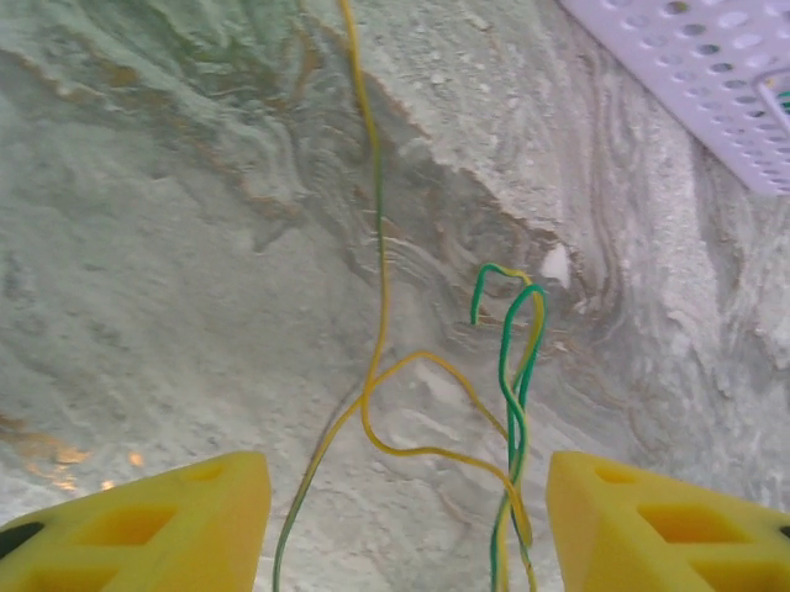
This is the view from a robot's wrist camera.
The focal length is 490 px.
<question>Going by the picture from the wrist, should the gripper shift up or shift down to point at the white basket at pixel (711, 58)?</question>
<answer>up</answer>
<question>Checking alignment with the white basket at pixel (711, 58): does the arm go left or right?</question>
<answer>right</answer>
<question>Please estimate how far the white basket at pixel (711, 58) lies ahead of the gripper tips along its pointing axis. Answer in centimetres.</question>
<answer>15.3</answer>
